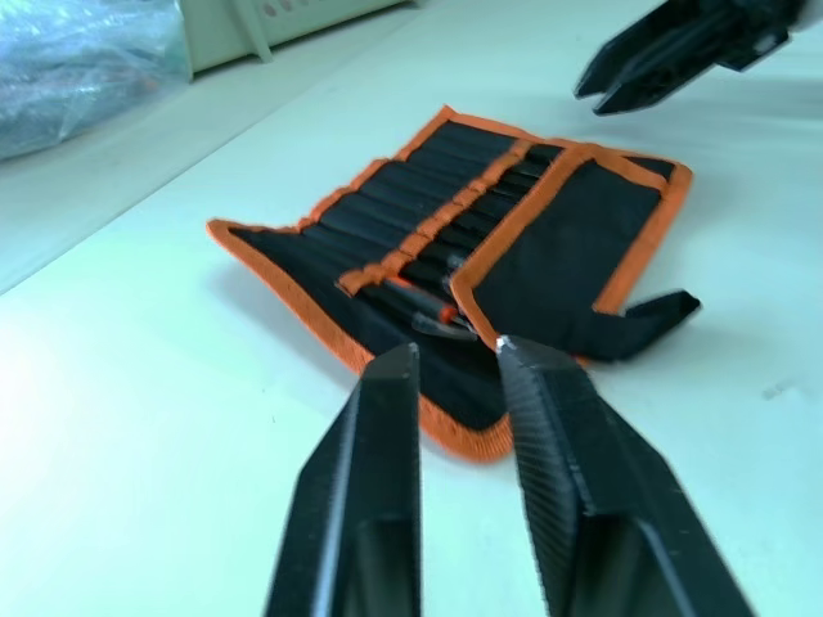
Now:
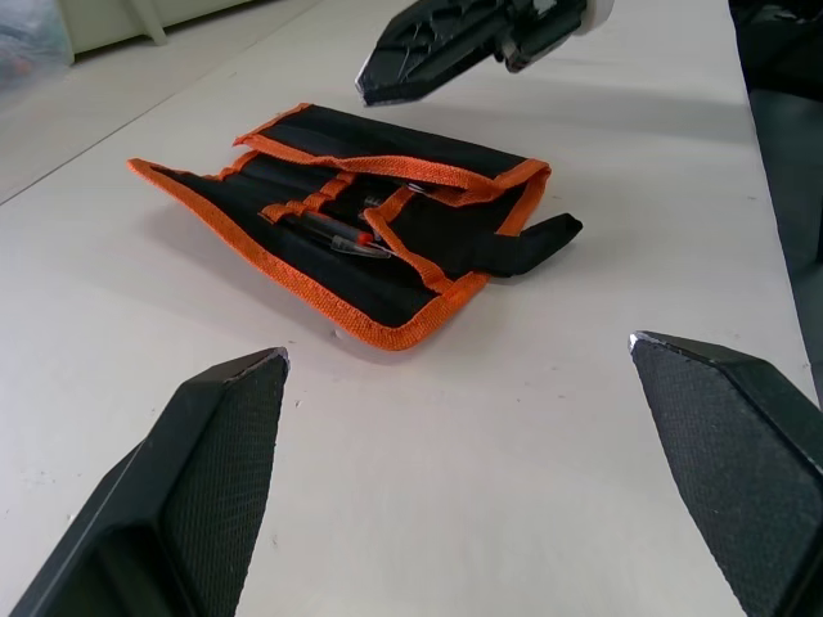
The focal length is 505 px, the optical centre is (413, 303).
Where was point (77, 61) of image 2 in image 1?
[195, 78]
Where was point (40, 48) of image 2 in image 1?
[166, 68]
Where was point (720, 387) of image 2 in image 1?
on the gripper
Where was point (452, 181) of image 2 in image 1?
moved
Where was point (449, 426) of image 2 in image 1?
hidden
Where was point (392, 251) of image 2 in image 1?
moved
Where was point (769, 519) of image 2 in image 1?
on the gripper
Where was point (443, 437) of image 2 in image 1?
hidden
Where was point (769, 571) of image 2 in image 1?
on the gripper
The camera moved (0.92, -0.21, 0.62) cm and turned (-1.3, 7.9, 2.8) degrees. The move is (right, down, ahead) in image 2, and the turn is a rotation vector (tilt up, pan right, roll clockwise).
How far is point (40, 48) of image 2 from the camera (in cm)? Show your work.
In image 1: (166, 68)
Lens distortion: too large to triangulate
Estimated depth ≈ 35.9 cm
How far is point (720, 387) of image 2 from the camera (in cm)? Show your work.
In image 1: it moves with the camera, so can't triangulate
Estimated depth ≈ 7.4 cm
